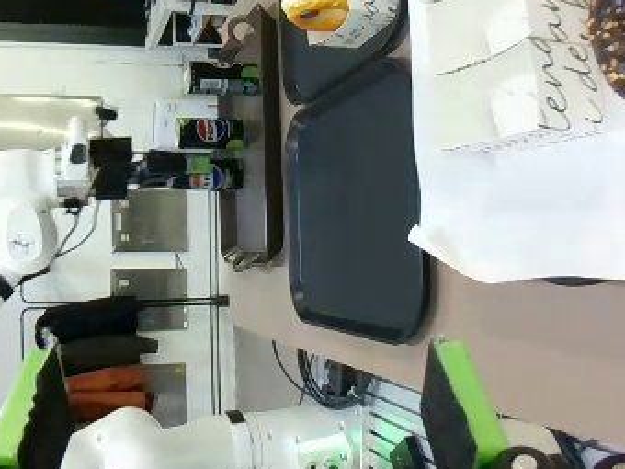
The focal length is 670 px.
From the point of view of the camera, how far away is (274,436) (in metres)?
1.032

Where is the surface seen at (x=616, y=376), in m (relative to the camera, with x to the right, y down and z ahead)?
(0.183, 0.087, 0.367)

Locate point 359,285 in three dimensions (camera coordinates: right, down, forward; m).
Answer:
(0.050, 0.054, 0.697)

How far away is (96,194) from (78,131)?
0.301 feet

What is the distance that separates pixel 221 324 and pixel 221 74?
157.81 inches

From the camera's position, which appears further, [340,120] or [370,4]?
[340,120]

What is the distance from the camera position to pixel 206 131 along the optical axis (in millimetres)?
1062

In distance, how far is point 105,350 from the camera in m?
4.424

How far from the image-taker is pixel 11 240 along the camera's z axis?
82.9cm

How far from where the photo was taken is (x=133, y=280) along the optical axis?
467.6cm

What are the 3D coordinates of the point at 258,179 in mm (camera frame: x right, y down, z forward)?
(-82, -84, 1012)

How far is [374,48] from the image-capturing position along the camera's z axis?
0.638 meters

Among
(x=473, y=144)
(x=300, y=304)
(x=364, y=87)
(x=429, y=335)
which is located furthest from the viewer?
(x=300, y=304)

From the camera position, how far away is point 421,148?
1.576 feet

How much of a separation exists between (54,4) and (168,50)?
0.988 m

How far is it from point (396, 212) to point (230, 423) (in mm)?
563

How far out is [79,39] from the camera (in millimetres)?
4697

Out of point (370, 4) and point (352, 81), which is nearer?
point (370, 4)

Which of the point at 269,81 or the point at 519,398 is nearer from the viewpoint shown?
the point at 519,398

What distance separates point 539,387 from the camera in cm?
43.4

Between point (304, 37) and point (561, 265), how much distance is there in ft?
1.772

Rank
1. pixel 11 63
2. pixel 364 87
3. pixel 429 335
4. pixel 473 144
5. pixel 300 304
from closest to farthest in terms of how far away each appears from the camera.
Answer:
pixel 473 144 → pixel 429 335 → pixel 364 87 → pixel 300 304 → pixel 11 63

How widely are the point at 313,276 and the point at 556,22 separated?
50.4cm
